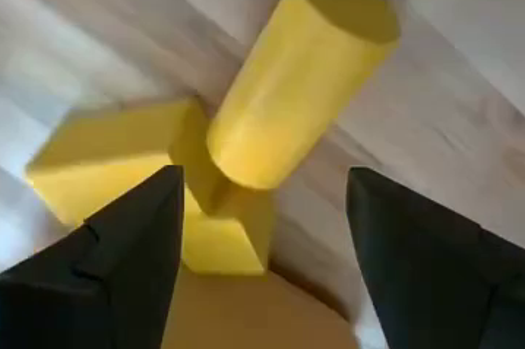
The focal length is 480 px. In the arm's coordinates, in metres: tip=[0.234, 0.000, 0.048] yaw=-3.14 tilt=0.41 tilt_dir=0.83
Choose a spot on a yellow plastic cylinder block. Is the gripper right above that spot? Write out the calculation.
Yellow plastic cylinder block: pixel (301, 78)
Going straight down, the gripper lands at: (285, 131)
Gap right in the picture ~ 0.003 m
Gap up in the picture ~ 0.017 m
Picture right, in the arm's axes = (cos(yaw), sin(yaw)) = (cos(-3.14), sin(-3.14)) = (-1.000, -0.002)
Picture up, in the arm's axes = (-sin(yaw), cos(yaw)) = (0.002, -1.000)
Move = gap right * picture right + gap up * picture up = 0.003 * (-1.000, -0.002) + 0.017 * (0.002, -1.000) = (-0.003, -0.017) m
Goal = tip + move = (0.234, 0.000) + (-0.003, -0.017) = (0.231, -0.017) m
Length of the move = sqrt((-0.003)**2 + (-0.017)**2) = 0.017 m
Lined up (within 0.02 m)? 0.017 < 0.02, so yes
